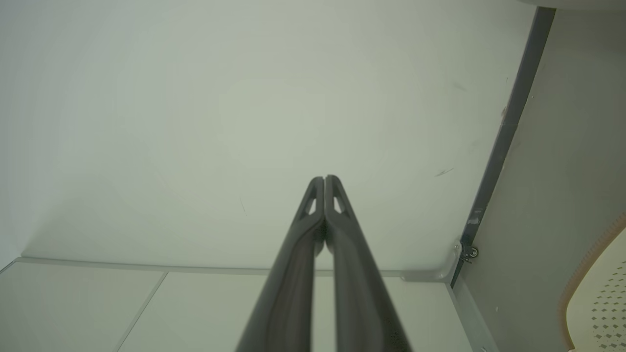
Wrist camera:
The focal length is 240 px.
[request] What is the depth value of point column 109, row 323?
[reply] Roughly 842 millimeters
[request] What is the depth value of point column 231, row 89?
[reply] Roughly 669 millimeters
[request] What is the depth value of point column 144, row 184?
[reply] Roughly 847 millimeters
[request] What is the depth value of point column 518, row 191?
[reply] Roughly 682 millimeters
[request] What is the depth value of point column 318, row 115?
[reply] Roughly 703 millimeters
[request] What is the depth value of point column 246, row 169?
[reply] Roughly 805 millimeters
